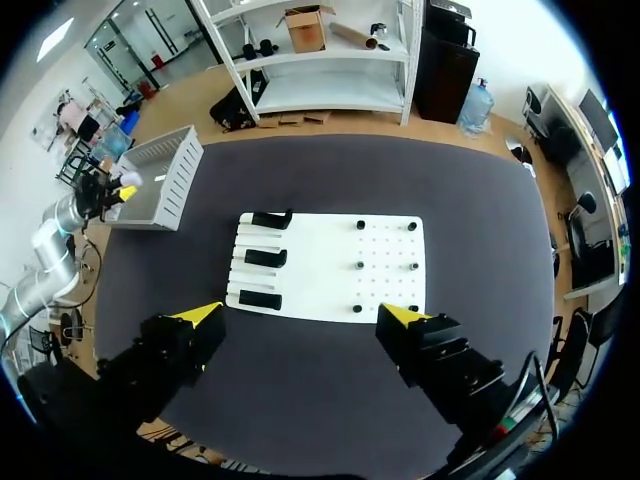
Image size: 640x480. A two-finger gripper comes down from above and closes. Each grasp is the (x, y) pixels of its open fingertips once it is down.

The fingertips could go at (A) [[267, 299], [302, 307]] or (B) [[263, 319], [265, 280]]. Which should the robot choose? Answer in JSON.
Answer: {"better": "B", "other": "finger_hits_object"}

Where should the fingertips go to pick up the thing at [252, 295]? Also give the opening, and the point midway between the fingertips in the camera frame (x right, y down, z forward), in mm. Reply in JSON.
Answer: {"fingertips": [[263, 314], [267, 286]], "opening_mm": 43, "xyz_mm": [-61, 97, 293]}

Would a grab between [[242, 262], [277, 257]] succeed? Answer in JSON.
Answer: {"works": false, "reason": "finger_hits_object"}

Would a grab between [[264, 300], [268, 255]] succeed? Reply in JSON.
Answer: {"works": false, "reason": "blocked"}

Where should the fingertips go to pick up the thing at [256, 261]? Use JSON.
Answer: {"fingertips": [[268, 274], [272, 247]]}

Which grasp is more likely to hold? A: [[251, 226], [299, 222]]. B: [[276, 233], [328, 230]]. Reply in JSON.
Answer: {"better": "A", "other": "slips"}

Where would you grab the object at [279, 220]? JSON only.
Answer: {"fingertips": [[273, 235], [276, 211]]}

